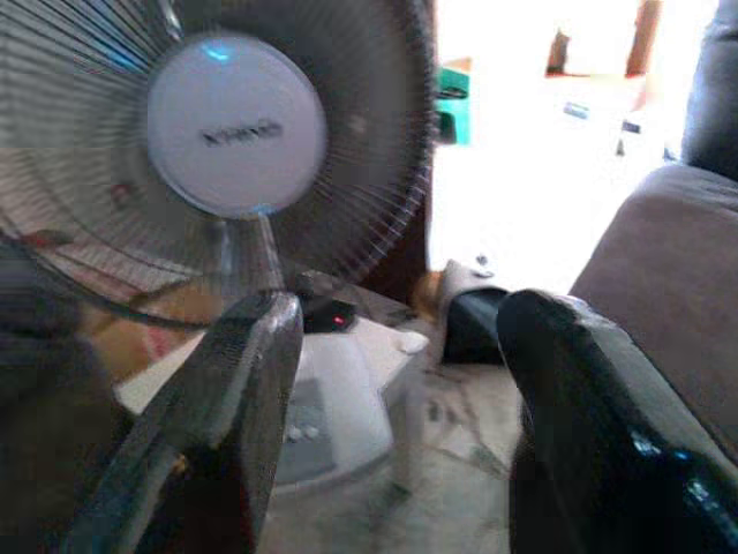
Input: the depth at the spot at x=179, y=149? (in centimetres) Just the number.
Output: 26.1
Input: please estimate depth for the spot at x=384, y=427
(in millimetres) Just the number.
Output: 565
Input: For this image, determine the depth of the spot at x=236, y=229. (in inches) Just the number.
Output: 13.5
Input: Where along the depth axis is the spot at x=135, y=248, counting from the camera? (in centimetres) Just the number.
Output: 33.5
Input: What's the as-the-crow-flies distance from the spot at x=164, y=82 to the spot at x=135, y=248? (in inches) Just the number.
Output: 5.2
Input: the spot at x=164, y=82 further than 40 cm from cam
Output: no
